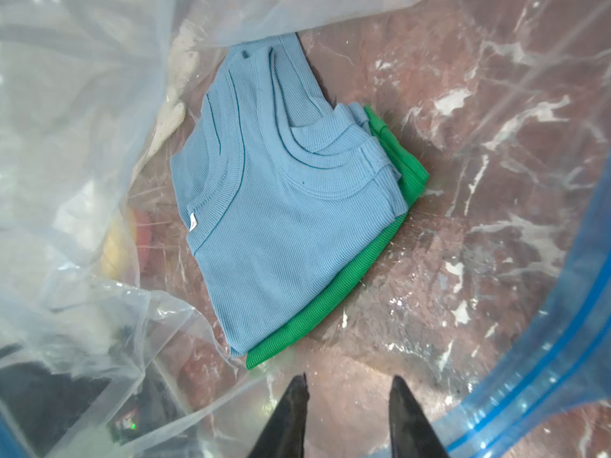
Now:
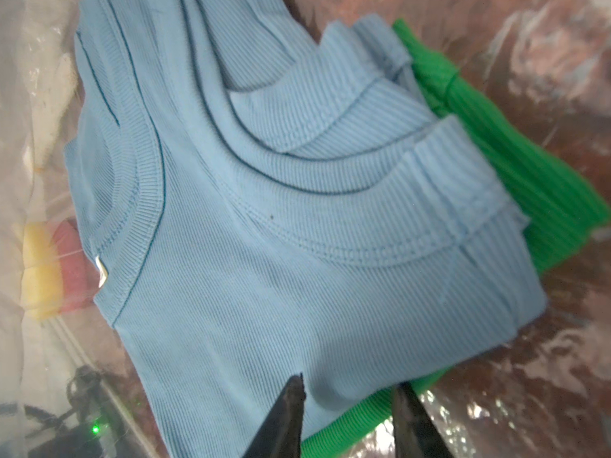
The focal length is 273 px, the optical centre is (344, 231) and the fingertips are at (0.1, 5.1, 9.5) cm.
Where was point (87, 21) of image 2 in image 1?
[216, 90]
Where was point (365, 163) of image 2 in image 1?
[346, 154]
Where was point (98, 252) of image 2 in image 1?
[193, 211]
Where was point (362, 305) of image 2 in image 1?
[338, 220]
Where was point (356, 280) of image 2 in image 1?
[337, 207]
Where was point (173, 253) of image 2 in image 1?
[242, 209]
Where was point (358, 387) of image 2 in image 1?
[330, 267]
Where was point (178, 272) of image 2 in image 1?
[243, 220]
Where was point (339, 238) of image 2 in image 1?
[333, 187]
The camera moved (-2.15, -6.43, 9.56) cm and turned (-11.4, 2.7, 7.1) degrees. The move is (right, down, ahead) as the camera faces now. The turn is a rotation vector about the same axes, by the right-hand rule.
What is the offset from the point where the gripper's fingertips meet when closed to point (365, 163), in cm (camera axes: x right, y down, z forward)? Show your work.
In image 1: (346, 154)
Lens distortion: small, but non-square pixels can throw off triangulation
Depth: about 7.6 cm
Right of the camera = (x - centre x) * depth / focal length = (365 - 344) * 7.6 / 273 = 0.6 cm
Down from the camera = (y - centre y) * depth / focal length = (163 - 231) * 7.6 / 273 = -1.9 cm
From the fingertips = (right, down, depth) - fingertips = (0.6, -1.9, 7.6) - (0.1, 5.1, 9.5) = (0.5, -7.0, -1.9) cm
If I closed now, would that point be between the fingertips? no
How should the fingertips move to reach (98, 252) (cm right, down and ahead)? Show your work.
In image 1: (193, 211)
Lens distortion: small
Without the rotation = (193, 211) rotated by (11.4, -2.7, -7.1) degrees = (166, 175)
Parallax in y = 175 - 252 = -77 px
Pixels from centre = 175 - 231 = -56 px
Depth = (focal length * move down - pixels from centre * move ahead) / parallax = (273 * (-6.43) - (-56) * 9.56) / (-77) = (-1755.39 - (-535.36)) / (-77) = -1220.03 / (-77) = 15.8 cm
Right of the camera = (x - centre x) * depth / focal length = (98 - 344) * 15.8 / 273 = -14.2 cm
Down from the camera = (y - centre y) * depth / focal length = (252 - 231) * 15.8 / 273 = 1.2 cm
From the fingertips = (right, down, depth) - fingertips = (-14.2, 1.2, 15.8) - (0.1, 5.1, 9.5) = (-14.3, -3.9, 6.3) cm
If I closed now, would that point be between the fingertips? no
